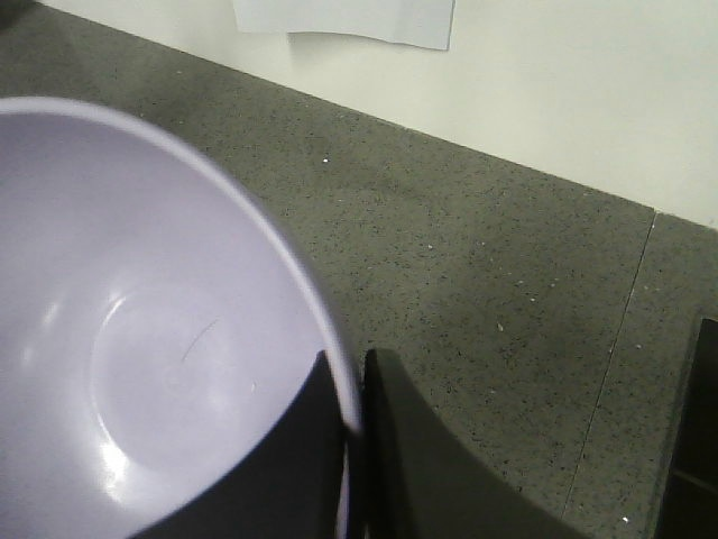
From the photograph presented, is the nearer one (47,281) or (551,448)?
(47,281)

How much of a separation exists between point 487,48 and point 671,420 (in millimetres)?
358

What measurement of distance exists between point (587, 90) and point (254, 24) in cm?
32.8

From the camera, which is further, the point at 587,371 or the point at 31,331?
the point at 587,371

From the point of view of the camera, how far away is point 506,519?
0.06m

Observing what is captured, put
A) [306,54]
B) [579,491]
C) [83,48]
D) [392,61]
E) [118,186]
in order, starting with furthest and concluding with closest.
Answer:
[83,48]
[306,54]
[392,61]
[579,491]
[118,186]

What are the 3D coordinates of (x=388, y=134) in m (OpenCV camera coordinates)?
(0.033, -0.141, 0.646)

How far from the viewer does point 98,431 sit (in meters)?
0.17

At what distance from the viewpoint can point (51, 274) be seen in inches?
6.42

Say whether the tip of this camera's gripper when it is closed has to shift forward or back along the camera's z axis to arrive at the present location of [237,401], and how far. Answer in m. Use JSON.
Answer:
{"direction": "forward", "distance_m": 0.038}

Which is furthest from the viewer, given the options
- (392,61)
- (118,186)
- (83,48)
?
(83,48)

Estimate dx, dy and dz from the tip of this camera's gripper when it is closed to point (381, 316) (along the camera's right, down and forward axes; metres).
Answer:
(0.020, 0.025, 0.396)

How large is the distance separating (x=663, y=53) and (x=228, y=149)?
1.452 ft

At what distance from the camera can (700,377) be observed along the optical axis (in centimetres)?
47.0

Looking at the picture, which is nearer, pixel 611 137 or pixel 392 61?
pixel 611 137

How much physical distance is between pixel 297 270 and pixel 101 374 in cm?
9.7

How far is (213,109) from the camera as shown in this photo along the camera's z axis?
2.253ft

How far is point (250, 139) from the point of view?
2.147ft

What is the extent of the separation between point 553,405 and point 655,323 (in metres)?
0.13

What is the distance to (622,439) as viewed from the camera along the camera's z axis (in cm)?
44.6

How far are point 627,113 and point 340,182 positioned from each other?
285 millimetres

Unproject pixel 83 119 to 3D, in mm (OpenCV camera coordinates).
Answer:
(-59, -29, 121)

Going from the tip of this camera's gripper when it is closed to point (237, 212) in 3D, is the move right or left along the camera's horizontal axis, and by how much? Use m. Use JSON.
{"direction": "left", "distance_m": 0.030}

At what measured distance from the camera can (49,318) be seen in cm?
16.8

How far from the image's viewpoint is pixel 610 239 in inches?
21.80

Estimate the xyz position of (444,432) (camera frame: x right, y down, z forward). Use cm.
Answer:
(1.3, 2.7, 8.6)

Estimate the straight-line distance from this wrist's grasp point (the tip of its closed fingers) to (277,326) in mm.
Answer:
35
